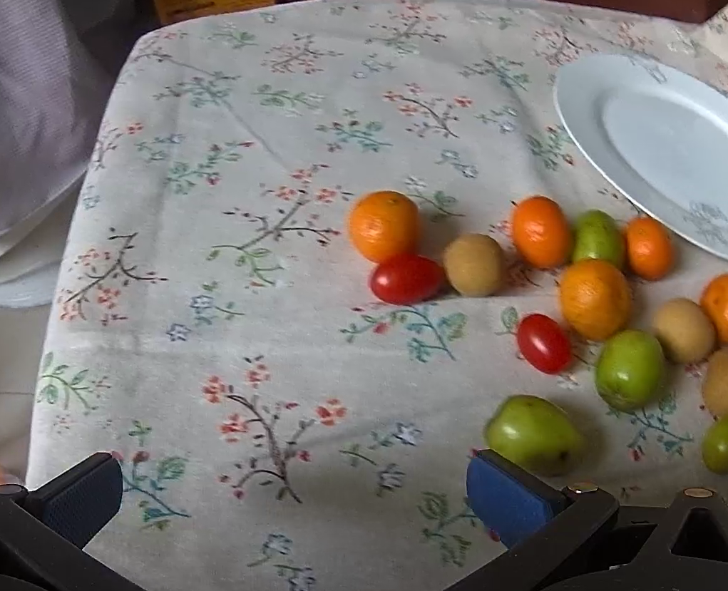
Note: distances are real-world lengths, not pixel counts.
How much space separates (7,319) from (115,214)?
485 millimetres

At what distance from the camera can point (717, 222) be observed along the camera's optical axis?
0.857 ft

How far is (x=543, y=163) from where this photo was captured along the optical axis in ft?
0.929

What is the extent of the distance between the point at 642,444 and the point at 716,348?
0.070 meters

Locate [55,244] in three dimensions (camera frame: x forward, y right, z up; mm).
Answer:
(552, -361, 66)

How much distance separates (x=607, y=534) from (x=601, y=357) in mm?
122

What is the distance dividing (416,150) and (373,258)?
9.1 cm

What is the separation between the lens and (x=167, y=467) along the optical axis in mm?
174

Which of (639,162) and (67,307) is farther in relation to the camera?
(639,162)

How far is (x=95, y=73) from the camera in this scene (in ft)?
1.468

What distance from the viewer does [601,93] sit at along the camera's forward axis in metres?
0.322

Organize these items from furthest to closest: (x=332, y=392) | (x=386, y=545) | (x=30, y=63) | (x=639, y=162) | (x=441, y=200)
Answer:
(x=30, y=63) > (x=639, y=162) > (x=441, y=200) > (x=332, y=392) > (x=386, y=545)

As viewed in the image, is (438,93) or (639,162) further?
(438,93)

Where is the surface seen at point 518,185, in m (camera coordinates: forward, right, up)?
(0.271, 0.083, 0.058)

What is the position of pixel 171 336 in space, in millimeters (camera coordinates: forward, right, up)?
(208, -79, -16)

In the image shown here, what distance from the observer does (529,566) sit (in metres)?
0.071

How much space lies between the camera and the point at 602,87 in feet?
1.070

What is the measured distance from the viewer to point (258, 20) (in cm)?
36.9

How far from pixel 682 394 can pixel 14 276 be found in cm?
67.9

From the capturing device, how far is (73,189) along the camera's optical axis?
0.511m

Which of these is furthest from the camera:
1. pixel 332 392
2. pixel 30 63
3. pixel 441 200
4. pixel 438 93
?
pixel 30 63

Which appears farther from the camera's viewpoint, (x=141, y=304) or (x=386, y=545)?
(x=141, y=304)

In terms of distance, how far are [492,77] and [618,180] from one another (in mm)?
120
